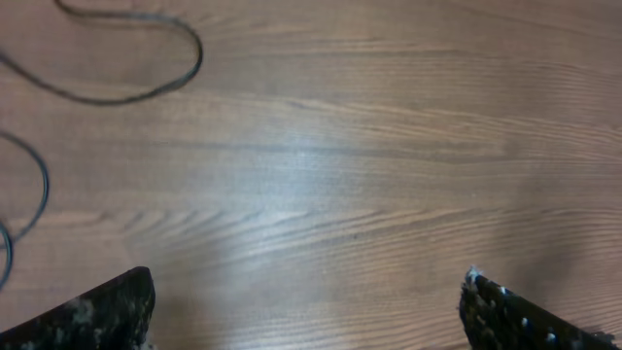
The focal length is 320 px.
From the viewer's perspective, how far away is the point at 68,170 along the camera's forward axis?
14.43 inches

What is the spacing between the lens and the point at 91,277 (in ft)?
1.16

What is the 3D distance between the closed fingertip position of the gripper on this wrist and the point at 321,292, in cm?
34.3

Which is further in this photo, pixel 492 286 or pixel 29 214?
pixel 29 214

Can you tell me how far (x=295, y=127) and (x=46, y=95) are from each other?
30.7cm

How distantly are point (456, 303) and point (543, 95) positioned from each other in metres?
0.43

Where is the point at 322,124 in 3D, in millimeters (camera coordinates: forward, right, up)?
(462, 15, 74)

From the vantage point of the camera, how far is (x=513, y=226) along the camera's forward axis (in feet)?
1.69

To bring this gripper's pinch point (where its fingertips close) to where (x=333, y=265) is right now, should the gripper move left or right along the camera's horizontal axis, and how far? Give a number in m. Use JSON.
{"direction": "right", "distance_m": 0.031}

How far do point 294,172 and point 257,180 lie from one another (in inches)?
2.09

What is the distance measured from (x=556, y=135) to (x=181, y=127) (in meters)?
0.65

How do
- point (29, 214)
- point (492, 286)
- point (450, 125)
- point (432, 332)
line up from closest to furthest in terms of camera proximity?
point (492, 286)
point (29, 214)
point (432, 332)
point (450, 125)

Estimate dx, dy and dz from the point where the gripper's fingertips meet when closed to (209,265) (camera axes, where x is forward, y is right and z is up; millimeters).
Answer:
(292, -125, -77)

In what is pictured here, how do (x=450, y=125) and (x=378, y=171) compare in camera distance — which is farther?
(x=450, y=125)

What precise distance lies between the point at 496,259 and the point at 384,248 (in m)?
0.20

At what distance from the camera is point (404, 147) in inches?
19.32

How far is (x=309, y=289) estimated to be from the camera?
1.356 ft

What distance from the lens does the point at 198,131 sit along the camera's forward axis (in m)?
0.41

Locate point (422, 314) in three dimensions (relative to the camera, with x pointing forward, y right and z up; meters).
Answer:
(0.447, 0.157, -0.198)

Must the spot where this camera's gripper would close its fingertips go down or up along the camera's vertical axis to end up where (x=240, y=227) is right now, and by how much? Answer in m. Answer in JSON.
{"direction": "down", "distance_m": 0.032}

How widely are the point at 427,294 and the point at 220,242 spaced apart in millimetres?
301

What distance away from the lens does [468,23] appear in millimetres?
575

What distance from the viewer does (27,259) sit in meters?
0.34

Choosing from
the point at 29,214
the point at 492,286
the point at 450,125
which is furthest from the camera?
the point at 450,125

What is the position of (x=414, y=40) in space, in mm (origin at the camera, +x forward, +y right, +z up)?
(535, 175, 230)

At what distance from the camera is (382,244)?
17.75 inches

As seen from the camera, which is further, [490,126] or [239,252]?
[490,126]
